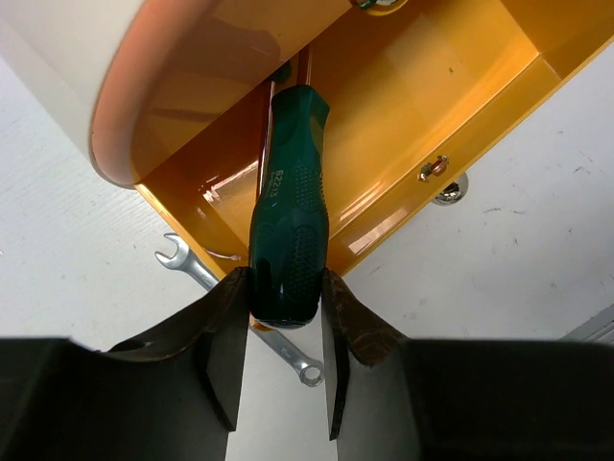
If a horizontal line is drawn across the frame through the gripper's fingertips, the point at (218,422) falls below it.
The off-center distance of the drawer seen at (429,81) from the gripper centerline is 3.1 inches right.
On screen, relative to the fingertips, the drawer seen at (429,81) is higher.
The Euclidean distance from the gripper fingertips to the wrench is 8.6 inches.
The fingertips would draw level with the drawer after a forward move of 4.9 inches.
